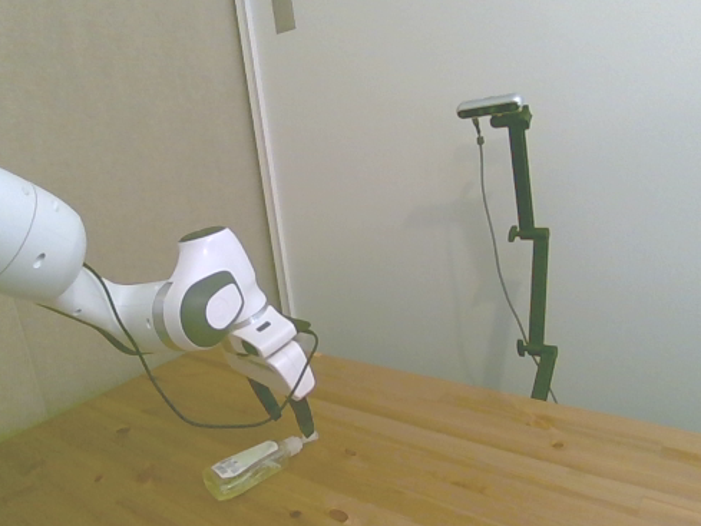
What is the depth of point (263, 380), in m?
0.843
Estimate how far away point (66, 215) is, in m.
0.543
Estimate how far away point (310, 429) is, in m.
0.853
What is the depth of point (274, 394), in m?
0.917
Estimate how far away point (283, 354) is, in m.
0.766
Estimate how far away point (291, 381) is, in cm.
76.3
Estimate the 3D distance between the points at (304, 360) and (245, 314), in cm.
10.3
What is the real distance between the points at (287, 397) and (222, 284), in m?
0.215
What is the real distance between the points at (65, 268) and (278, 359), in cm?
31.7
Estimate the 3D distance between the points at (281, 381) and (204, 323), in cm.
16.4
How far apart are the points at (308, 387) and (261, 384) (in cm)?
14.5
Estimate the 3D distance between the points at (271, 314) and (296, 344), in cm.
5.9
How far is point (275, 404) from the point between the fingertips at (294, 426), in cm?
4.8
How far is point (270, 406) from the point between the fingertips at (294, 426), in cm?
5.2
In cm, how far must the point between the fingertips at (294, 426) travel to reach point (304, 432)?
5.4
